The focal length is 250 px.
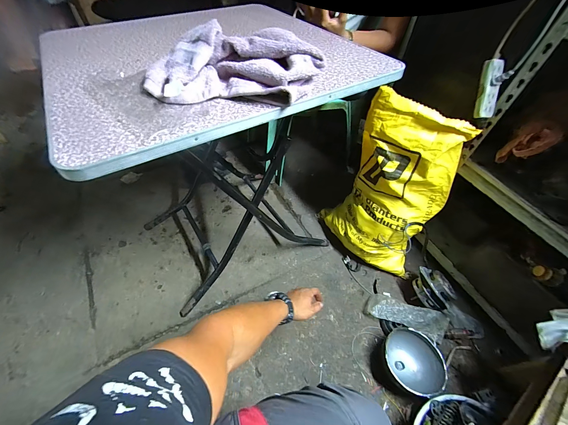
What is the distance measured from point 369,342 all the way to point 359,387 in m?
0.136

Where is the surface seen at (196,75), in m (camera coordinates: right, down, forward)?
(-0.136, -0.214, 0.397)

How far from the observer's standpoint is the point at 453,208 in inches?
37.04

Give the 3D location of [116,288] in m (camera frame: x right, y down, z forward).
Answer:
(-0.575, 0.262, 0.872)

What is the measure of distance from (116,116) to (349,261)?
0.877 metres

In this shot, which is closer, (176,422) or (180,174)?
(176,422)

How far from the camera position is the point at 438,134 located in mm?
677

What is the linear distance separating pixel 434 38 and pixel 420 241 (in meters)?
0.692

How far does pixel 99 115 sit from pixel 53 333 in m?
0.788

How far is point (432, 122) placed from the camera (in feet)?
2.216

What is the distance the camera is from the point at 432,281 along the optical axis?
2.824 feet

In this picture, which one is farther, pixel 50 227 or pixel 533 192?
pixel 50 227

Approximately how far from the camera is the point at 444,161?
0.743 metres

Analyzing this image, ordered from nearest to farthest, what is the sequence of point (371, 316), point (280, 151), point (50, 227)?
point (280, 151), point (371, 316), point (50, 227)

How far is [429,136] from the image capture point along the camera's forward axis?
0.688 metres

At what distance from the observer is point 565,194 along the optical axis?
656 millimetres

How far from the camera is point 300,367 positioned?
0.770 m

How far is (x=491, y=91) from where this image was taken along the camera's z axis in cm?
65.3

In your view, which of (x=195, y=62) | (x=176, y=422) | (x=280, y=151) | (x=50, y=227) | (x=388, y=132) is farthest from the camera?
(x=50, y=227)

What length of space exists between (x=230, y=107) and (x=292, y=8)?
2.464 ft

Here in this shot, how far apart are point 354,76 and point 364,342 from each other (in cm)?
77.8

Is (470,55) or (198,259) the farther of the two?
(198,259)

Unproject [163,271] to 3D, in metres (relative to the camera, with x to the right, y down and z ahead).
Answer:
(-0.439, 0.216, 0.925)
